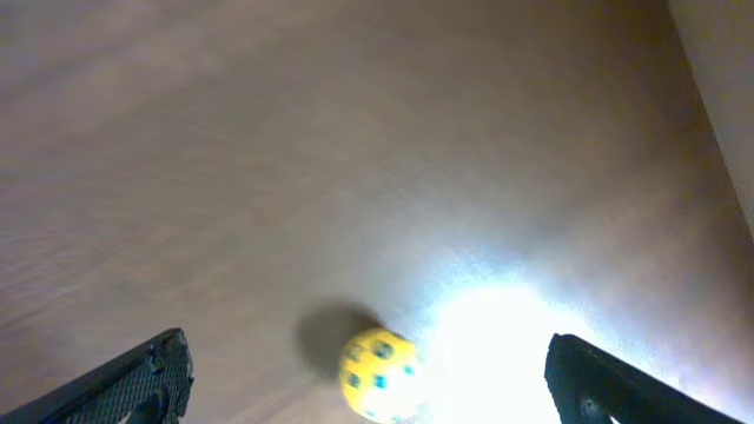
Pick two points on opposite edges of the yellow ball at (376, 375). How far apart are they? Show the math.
Real span ≈ 5.7 cm
Endpoints: (339, 379), (414, 373)
Span in pixels = √((414 − 339)² + (379 − 373)²) = 75 px
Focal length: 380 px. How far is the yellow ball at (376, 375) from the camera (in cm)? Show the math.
Distance = focal length × real span ÷ span in pixels = 380 × 5.7 ÷ 75 = 28.9 cm
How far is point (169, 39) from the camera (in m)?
0.282
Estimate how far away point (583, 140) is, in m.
0.378
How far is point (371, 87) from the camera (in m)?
0.322
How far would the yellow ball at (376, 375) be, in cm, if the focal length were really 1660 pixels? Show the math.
Distance = focal length × real span ÷ span in pixels = 1660 × 5.7 ÷ 75 = 126.2 cm
